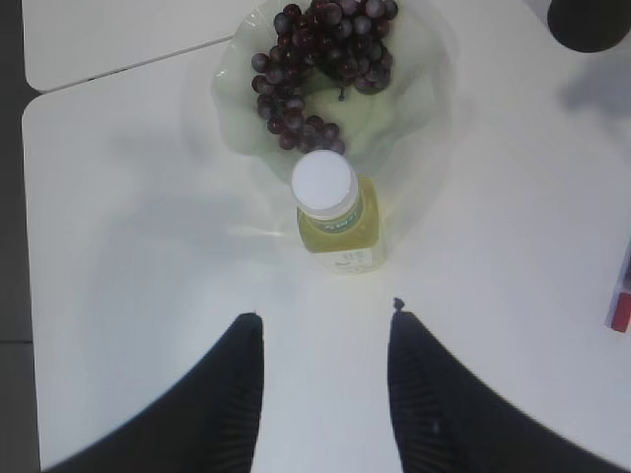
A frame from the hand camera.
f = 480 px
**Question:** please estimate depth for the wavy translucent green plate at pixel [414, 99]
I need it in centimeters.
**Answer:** 47.1 centimeters

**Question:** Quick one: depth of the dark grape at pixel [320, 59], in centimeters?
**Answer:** 47.5 centimeters

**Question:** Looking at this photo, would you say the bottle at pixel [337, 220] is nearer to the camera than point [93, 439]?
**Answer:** Yes

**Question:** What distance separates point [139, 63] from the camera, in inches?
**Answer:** 23.0 inches

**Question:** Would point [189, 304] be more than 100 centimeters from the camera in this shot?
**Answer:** No

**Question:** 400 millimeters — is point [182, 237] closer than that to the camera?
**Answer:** No

